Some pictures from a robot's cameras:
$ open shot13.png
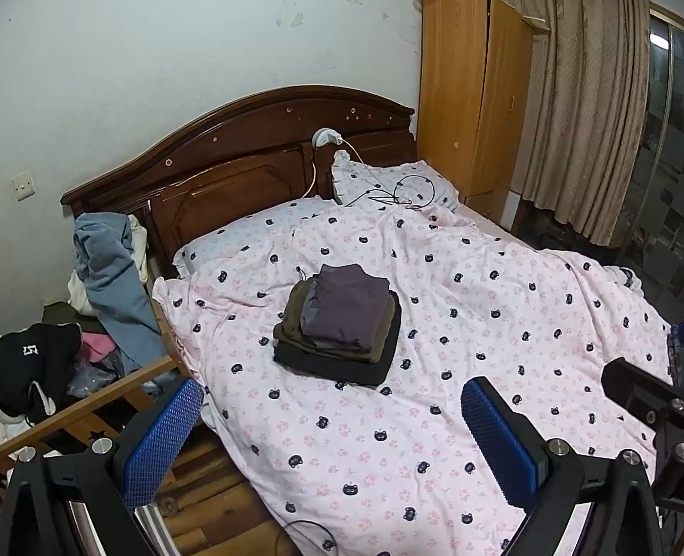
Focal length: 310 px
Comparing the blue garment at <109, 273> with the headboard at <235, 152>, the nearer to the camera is the blue garment.
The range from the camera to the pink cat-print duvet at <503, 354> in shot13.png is 79.6 centimeters.
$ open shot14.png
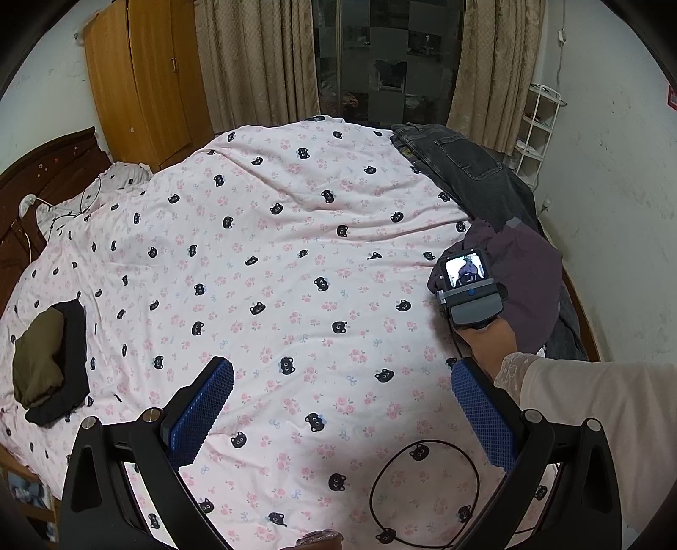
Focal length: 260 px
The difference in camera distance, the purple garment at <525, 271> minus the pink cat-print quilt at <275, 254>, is -17.6 centimeters.
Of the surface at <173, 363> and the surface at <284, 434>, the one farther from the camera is the surface at <173, 363>.
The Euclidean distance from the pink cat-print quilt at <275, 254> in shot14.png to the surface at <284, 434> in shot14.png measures 41.3 centimeters.
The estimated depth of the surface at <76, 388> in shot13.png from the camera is 53.2 centimeters.
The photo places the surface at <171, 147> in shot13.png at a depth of 93.2 centimeters.
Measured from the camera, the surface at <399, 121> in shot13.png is 153.5 centimeters away.
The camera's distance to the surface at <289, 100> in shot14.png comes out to 139.1 centimeters.
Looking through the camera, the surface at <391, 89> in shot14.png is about 139.9 centimeters away.
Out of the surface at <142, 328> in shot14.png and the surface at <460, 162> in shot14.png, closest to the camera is the surface at <142, 328> in shot14.png.
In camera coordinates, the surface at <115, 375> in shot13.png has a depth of 61.6 centimeters.
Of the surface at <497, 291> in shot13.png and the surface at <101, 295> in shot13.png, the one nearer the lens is the surface at <101, 295> in shot13.png.
